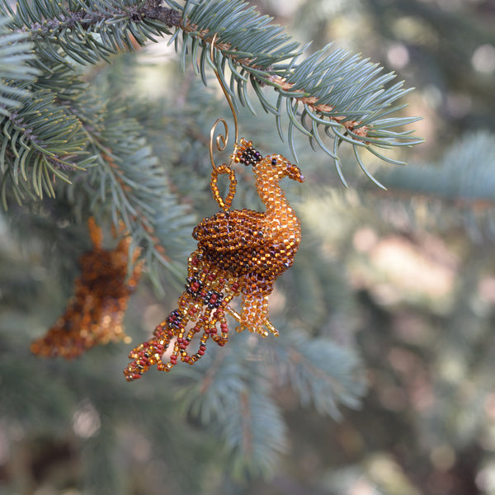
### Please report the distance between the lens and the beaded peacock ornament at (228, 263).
9.5 inches

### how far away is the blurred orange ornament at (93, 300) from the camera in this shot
12.0 inches

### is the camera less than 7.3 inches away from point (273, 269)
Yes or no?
no

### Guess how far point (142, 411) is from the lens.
16.6 inches

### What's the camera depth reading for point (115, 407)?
16.7 inches

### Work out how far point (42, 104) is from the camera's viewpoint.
8.5 inches

